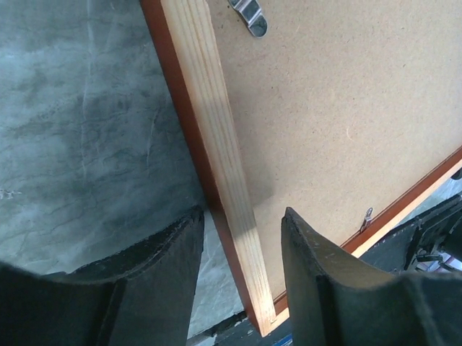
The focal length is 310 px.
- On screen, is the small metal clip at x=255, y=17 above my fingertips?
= yes
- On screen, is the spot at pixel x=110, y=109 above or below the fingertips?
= above
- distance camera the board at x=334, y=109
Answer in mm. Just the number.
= 165
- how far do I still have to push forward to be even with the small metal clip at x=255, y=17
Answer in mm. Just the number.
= 35
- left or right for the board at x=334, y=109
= right
